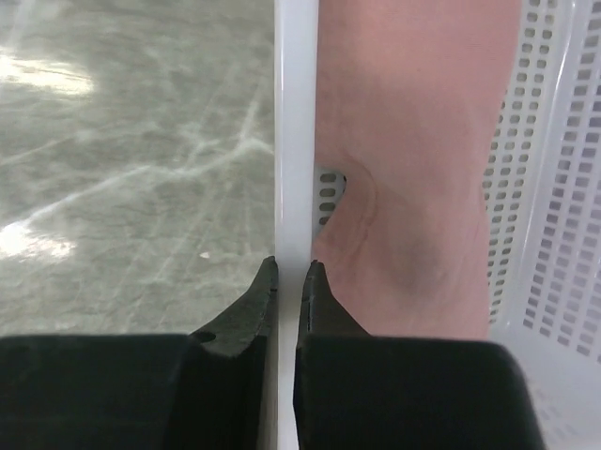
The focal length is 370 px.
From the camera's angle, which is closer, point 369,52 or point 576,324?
point 369,52

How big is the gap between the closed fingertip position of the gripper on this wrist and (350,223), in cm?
9.2

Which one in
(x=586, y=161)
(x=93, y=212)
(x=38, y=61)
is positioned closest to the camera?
(x=38, y=61)

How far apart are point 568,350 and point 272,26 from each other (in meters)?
0.306

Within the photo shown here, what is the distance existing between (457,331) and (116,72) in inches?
10.84

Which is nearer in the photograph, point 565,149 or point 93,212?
point 93,212

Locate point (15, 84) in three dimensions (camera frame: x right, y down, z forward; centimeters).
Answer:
(-14.4, -6.8, 18.1)

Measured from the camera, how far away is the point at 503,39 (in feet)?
0.701

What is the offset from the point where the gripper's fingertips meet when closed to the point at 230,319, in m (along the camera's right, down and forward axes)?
(-0.013, 0.004, -0.063)

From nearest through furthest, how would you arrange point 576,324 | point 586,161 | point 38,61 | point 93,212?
point 38,61 → point 93,212 → point 586,161 → point 576,324

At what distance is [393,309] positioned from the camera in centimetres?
25.3

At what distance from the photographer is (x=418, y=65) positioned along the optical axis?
206 millimetres

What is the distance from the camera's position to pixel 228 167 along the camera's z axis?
22.3cm

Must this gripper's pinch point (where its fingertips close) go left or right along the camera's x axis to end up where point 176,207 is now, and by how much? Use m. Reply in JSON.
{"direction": "left", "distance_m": 0.074}

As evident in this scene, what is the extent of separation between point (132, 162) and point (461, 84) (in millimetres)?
194

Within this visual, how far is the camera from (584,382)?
264 mm

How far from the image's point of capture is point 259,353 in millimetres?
62

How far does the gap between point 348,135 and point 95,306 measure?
18.4 centimetres

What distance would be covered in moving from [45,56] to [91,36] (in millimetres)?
24

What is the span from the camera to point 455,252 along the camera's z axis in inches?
9.81

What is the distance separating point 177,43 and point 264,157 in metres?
0.077

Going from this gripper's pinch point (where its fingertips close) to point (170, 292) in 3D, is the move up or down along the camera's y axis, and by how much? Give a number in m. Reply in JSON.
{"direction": "down", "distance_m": 0.026}

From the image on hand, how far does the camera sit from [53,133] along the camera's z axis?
0.191 meters

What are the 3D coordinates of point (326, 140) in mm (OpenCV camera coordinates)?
(11, -48, 213)

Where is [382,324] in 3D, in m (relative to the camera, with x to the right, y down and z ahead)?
(0.051, 0.070, 0.253)

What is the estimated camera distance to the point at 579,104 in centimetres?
24.2

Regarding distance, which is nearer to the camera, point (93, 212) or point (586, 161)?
point (93, 212)
